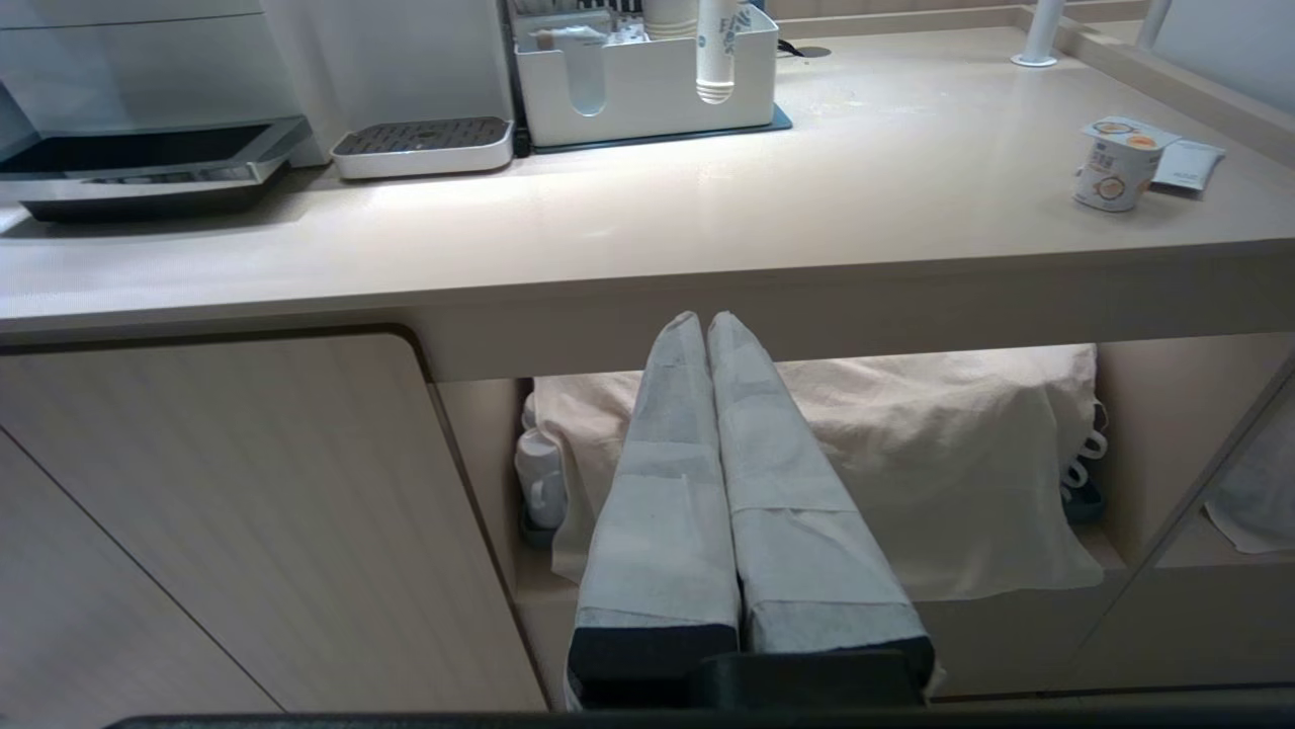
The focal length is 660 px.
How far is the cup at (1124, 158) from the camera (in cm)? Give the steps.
Real span ≈ 7.7 cm
Opposite edges: (1106, 212), (1137, 121)
Span in the image = √((1137 - 1106)² + (212 - 121)²) = 96 px
Distance from the camera = focal length · real span / span in the image = 660 · 7.7 / 96 = 52.9 cm
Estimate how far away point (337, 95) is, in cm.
73.9
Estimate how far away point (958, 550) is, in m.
0.860
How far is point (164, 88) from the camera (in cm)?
68.1
